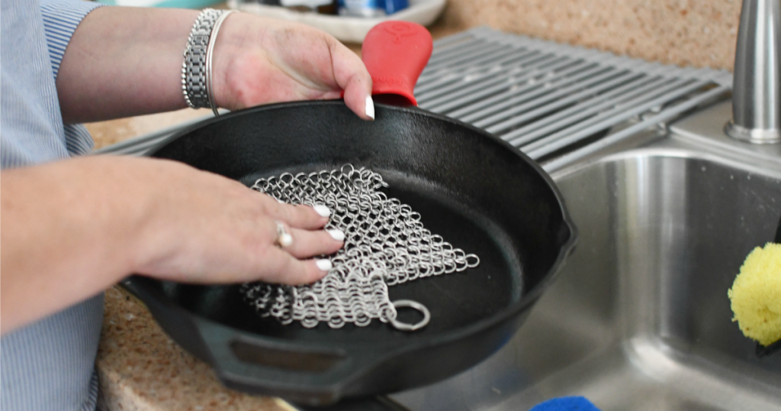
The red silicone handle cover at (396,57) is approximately five centimetres in width.
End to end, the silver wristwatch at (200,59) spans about seven centimetres.
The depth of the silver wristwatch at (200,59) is seventy centimetres.
